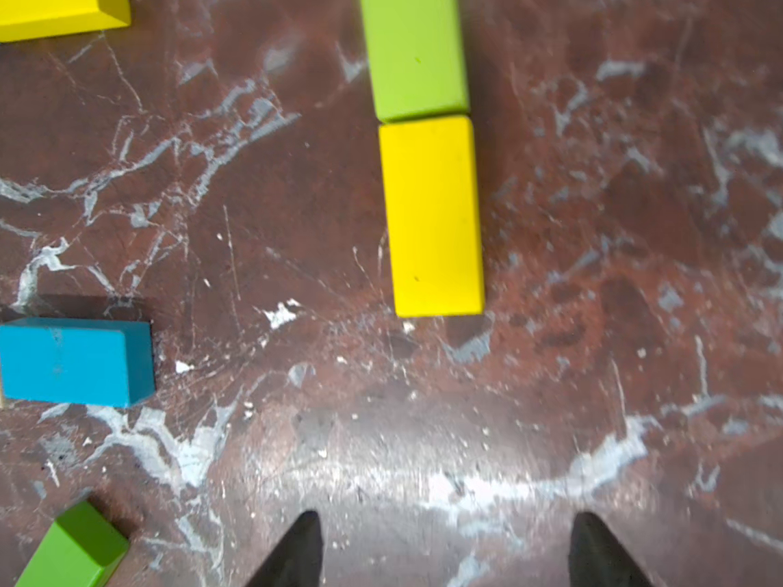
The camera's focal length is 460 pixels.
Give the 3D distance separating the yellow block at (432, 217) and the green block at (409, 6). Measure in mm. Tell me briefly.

Straight-line distance, the yellow block at (432, 217) to the green block at (409, 6): 62 mm.

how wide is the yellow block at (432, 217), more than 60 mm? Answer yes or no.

No.

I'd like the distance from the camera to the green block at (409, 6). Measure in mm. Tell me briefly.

The green block at (409, 6) sits 146 mm from the camera.

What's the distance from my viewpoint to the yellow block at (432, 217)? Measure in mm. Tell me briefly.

The camera is separated from the yellow block at (432, 217) by 153 mm.

